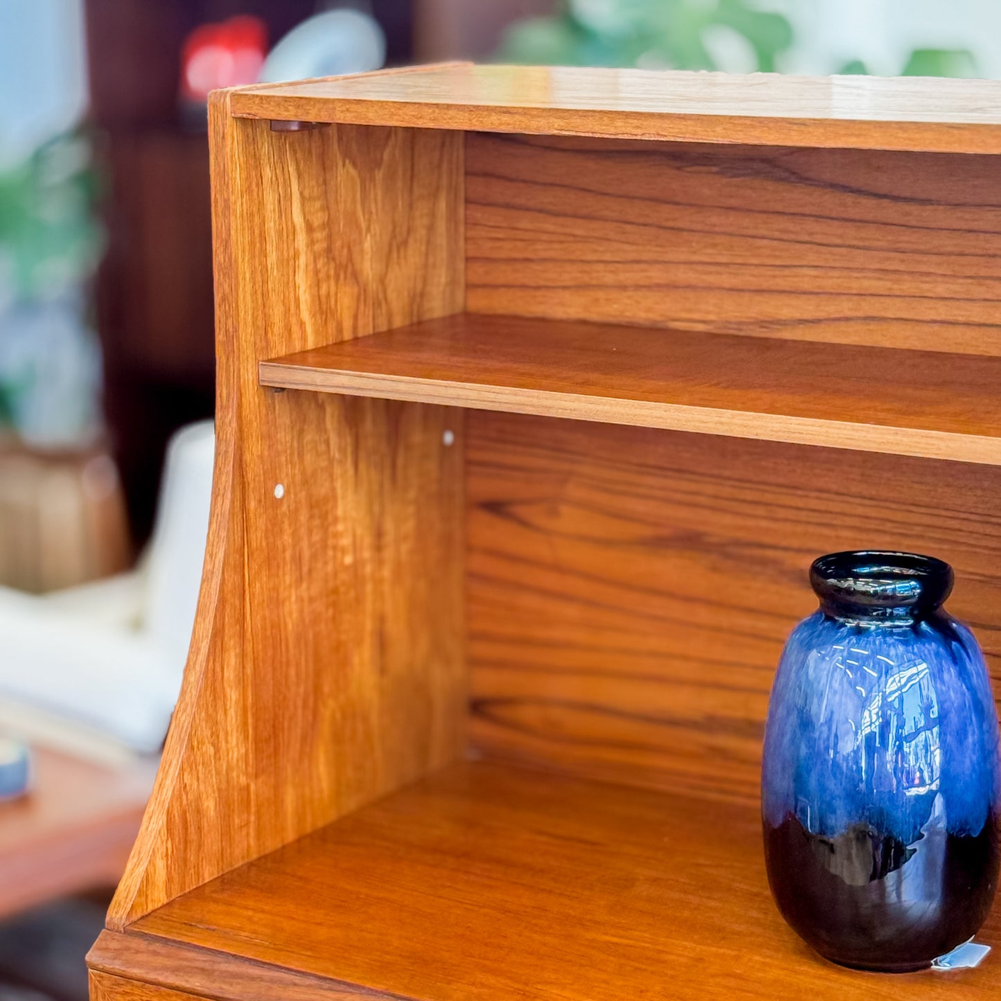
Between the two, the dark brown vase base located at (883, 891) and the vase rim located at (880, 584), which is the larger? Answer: The dark brown vase base
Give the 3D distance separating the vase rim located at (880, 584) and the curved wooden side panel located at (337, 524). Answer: 1.7 ft
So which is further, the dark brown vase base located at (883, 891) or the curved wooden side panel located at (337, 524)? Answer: The curved wooden side panel
